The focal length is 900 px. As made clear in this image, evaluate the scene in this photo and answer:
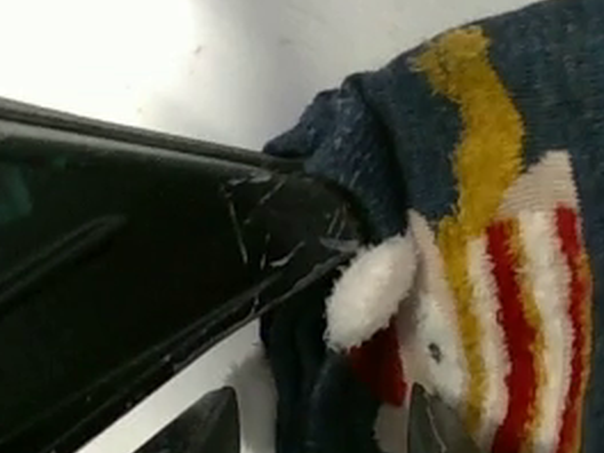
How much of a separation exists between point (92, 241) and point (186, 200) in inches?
0.58

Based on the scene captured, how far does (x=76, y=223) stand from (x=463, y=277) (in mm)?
56

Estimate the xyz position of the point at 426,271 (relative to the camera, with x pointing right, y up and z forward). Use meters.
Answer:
(0.019, -0.007, 0.136)

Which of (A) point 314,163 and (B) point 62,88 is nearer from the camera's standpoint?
(A) point 314,163

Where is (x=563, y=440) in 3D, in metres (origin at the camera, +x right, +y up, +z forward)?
(0.035, -0.028, 0.115)

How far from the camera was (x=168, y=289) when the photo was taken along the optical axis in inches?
5.40

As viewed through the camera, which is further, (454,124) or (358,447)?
(358,447)

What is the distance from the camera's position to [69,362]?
0.14 metres

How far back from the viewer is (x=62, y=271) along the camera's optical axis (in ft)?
0.44

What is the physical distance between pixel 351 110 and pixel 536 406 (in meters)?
0.05

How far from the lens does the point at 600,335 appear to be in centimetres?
10.9

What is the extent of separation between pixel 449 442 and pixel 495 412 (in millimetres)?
16

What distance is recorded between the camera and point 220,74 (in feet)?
0.63

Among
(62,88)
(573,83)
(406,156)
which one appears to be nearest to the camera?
(573,83)

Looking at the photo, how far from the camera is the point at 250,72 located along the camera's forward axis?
0.600ft

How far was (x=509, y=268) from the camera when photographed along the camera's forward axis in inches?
4.76

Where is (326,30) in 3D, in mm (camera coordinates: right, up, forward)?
(4, 34, 163)

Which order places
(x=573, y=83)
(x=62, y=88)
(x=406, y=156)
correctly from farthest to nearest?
(x=62, y=88) → (x=406, y=156) → (x=573, y=83)

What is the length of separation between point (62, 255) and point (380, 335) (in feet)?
0.17

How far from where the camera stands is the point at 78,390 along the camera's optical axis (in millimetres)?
138

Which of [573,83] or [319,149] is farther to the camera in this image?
[319,149]

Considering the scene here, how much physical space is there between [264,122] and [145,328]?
0.06 meters

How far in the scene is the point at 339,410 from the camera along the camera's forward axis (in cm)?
15.0
